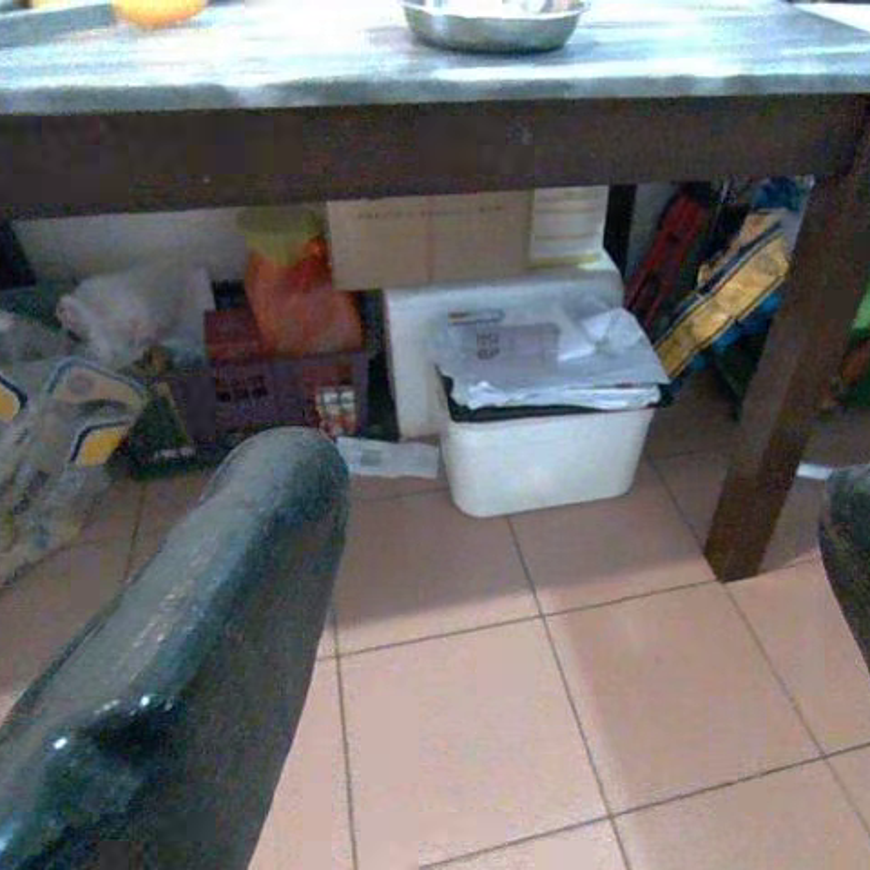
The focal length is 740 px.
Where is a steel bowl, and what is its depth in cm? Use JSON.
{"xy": [488, 31], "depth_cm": 53.9}
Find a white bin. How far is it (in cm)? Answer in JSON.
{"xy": [508, 466], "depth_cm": 106.1}
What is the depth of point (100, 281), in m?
1.02
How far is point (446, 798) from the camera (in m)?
0.81
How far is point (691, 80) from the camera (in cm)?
55.3
